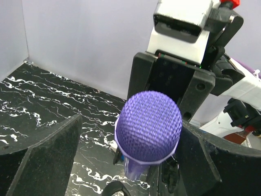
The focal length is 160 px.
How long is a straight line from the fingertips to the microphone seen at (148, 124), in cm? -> 5.5 centimetres
